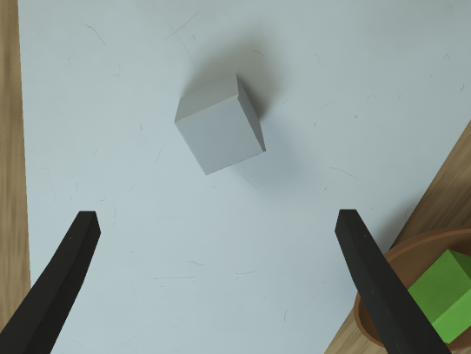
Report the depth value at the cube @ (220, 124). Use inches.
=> 6.4 in
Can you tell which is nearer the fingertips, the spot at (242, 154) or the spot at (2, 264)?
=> the spot at (242, 154)
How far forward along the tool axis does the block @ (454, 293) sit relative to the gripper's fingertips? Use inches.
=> 1.6 in
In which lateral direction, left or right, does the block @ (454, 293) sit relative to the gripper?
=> right
